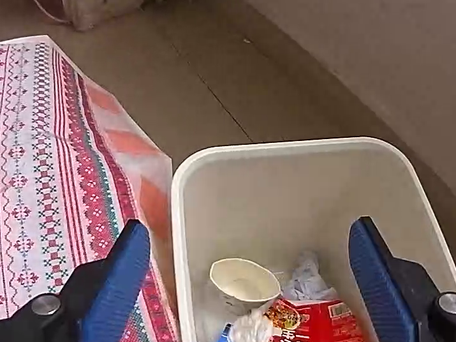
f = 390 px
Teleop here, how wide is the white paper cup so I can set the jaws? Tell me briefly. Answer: Somewhere near 6.5 centimetres.
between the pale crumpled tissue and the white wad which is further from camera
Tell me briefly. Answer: The pale crumpled tissue is further.
